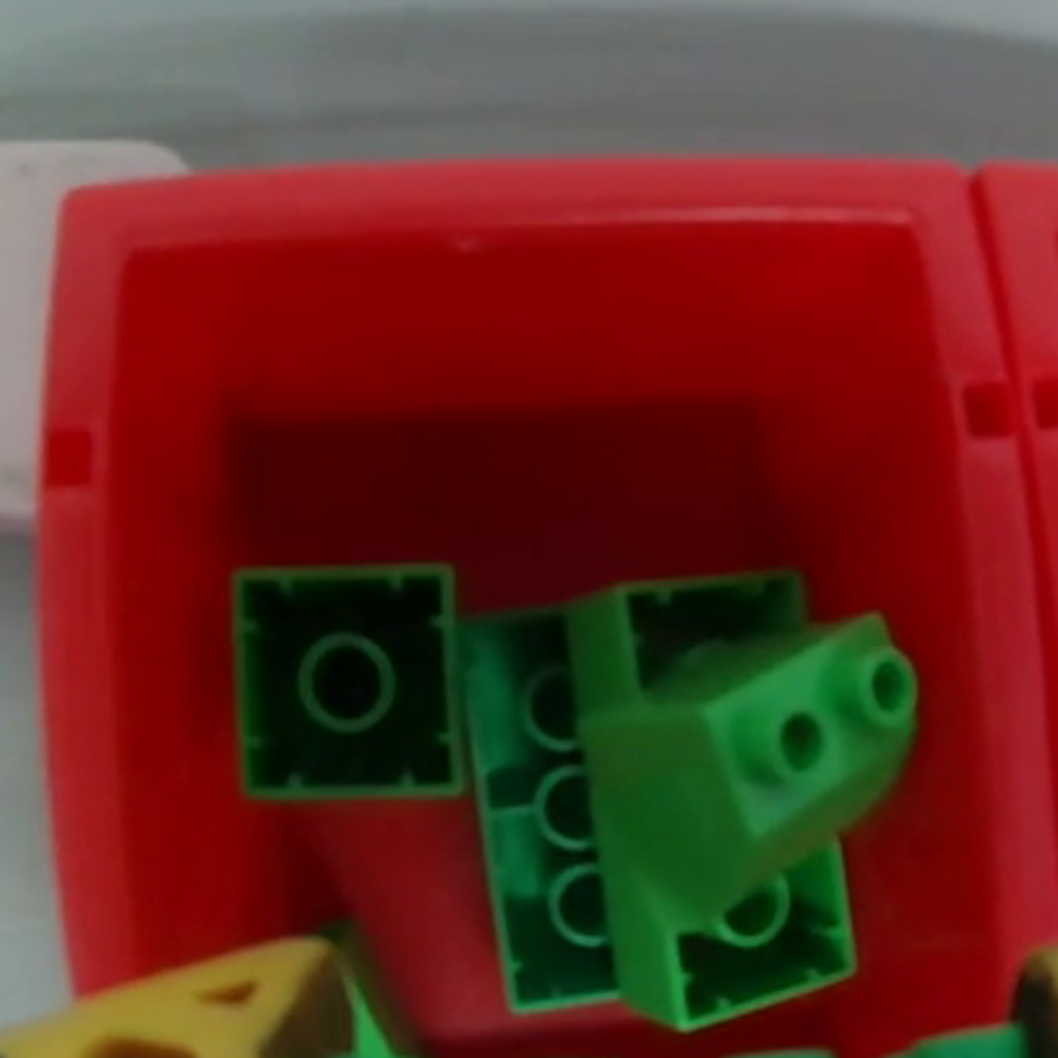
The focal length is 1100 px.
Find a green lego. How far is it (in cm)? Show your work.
Location: (340, 647)
Edges: (344, 568), (353, 795)
Apparent span = √((353 - 344)² + (795 - 568)²) = 227 px
Real span ≈ 3.2 cm
Distance from the camera = focal length · real span / apparent span = 1100 · 3.2 / 227 = 15.5 cm
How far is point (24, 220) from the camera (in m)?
0.16
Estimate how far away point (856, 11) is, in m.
0.23
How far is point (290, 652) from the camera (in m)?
0.15
